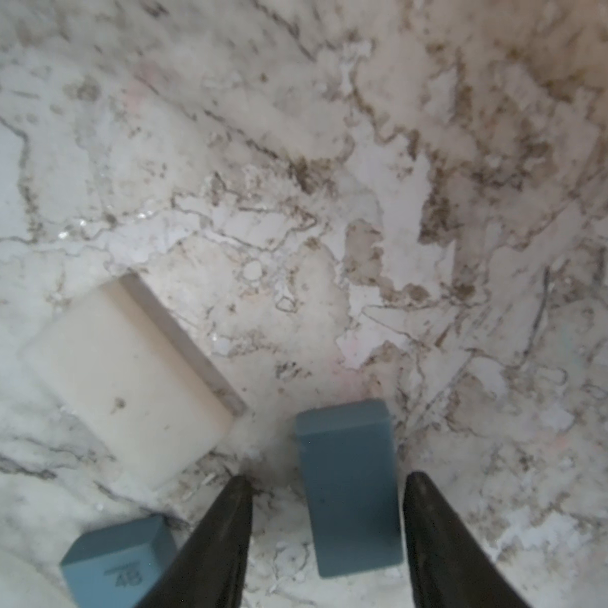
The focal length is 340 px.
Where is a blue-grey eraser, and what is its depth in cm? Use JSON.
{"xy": [346, 446], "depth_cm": 8.5}
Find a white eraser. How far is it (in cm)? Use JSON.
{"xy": [103, 355], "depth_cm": 7.7}
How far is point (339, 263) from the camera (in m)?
0.09
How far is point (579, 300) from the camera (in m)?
0.09
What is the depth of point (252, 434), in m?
0.09
